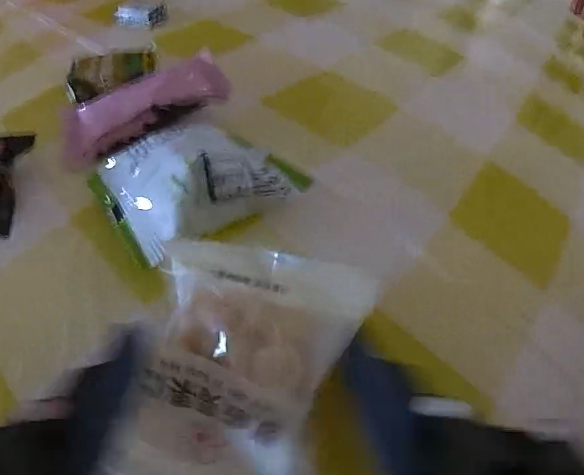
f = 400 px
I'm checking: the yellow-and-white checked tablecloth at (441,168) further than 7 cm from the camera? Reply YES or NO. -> YES
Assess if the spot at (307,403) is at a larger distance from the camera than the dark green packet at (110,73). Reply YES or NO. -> NO
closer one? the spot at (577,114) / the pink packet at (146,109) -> The pink packet at (146,109)
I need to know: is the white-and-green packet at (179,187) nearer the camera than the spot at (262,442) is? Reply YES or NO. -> NO
